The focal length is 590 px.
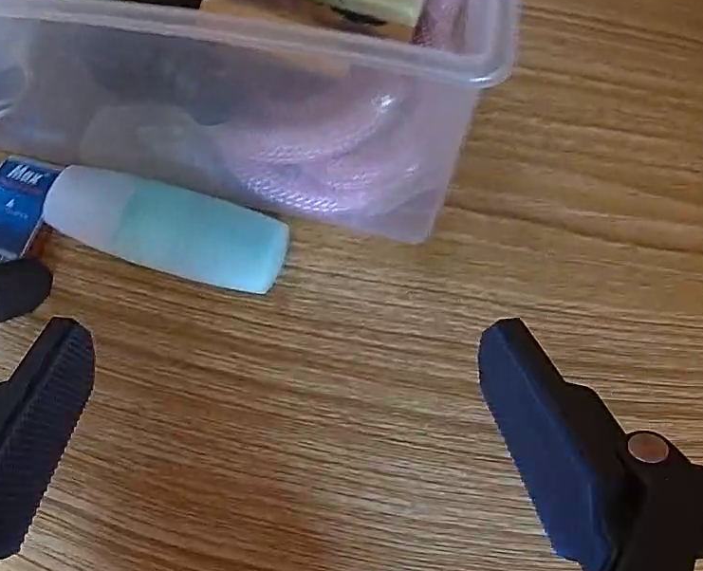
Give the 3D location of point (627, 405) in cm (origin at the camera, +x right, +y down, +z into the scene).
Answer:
(7.3, 3.4, 14.1)

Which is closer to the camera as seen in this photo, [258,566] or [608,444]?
[608,444]

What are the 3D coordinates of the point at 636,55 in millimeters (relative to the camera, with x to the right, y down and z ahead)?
(110, -81, 191)

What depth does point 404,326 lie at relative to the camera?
0.151 m

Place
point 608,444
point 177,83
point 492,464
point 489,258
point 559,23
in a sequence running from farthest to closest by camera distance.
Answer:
point 559,23, point 489,258, point 492,464, point 177,83, point 608,444

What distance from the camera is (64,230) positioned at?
15.3cm

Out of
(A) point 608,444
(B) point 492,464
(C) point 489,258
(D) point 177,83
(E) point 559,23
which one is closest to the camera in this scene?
(A) point 608,444

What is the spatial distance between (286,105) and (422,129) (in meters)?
0.029

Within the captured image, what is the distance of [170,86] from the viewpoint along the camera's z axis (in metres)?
0.118

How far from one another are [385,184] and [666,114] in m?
0.118

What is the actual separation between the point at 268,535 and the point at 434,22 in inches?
5.83

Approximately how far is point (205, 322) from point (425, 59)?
91 millimetres

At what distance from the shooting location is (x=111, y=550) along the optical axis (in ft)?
0.414

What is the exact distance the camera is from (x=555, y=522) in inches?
3.16

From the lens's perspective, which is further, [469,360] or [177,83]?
[469,360]

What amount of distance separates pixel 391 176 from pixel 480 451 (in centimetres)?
7.0

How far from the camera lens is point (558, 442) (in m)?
0.083

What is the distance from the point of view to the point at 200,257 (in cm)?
14.8

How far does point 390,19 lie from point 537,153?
6.4 centimetres

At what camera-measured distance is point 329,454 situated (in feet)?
0.453

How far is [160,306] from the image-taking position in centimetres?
15.3

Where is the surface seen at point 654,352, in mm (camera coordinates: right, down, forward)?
(84, 22, 147)

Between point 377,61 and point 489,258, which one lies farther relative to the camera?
point 489,258
